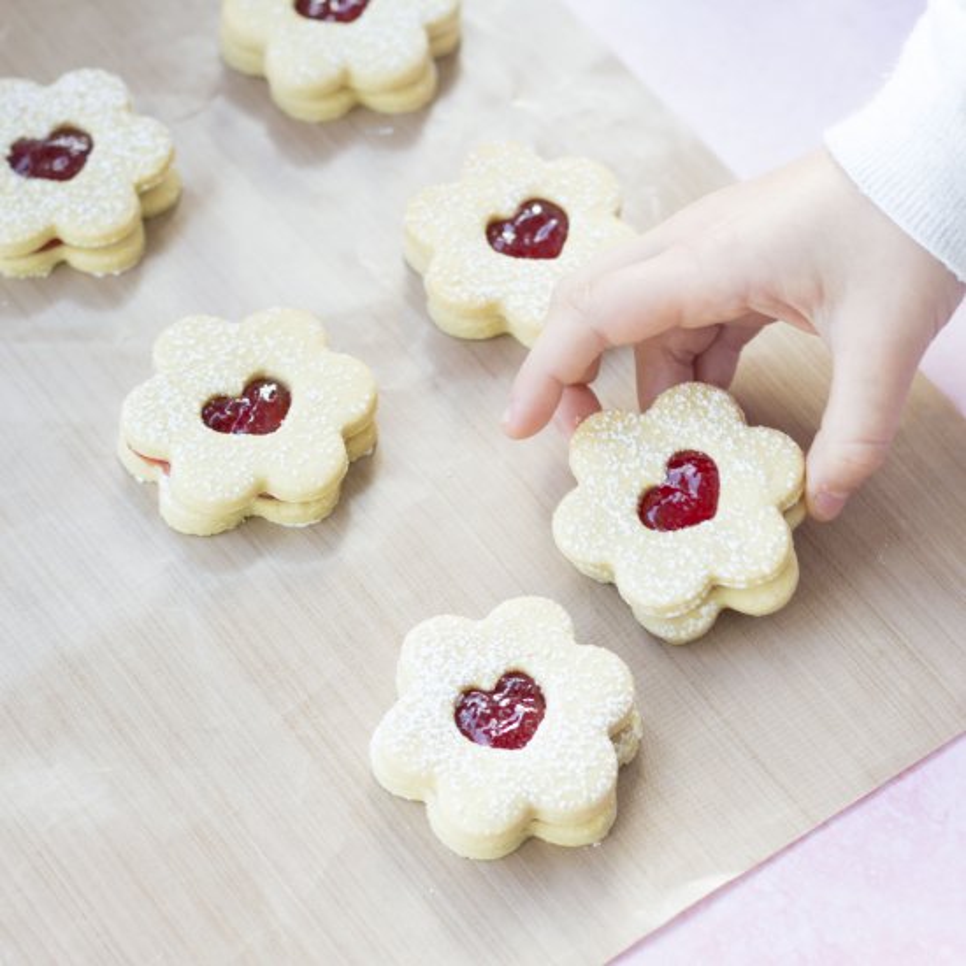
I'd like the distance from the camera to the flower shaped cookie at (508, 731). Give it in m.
The flower shaped cookie at (508, 731) sits about 0.562 meters away.
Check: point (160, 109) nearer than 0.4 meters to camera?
no
